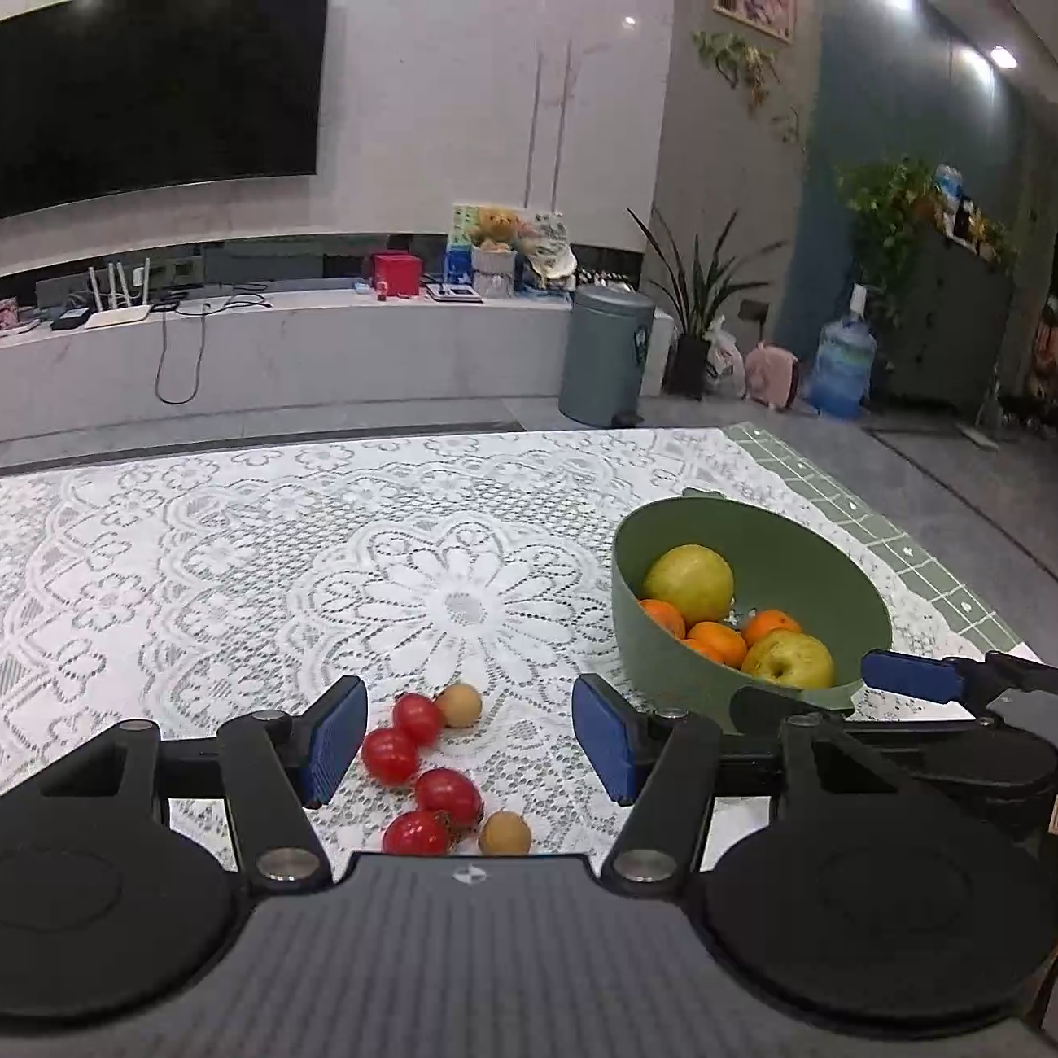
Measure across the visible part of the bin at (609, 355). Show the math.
True size ≈ 24.7 cm
Edges: (565, 352), (646, 363)
Apparent size = √((646 - 565)² + (363 - 352)²) = 82 px
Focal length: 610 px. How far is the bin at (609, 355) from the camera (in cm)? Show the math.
Distance from the camera = focal length · true size / apparent size = 610 · 24.7 / 82 = 183.7 cm
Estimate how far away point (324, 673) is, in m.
0.372
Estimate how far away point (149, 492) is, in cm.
53.3
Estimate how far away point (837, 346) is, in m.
2.110
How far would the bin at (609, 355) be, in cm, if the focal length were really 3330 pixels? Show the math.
Distance from the camera = focal length · true size / apparent size = 3330 · 24.7 / 82 = 1003.1 cm
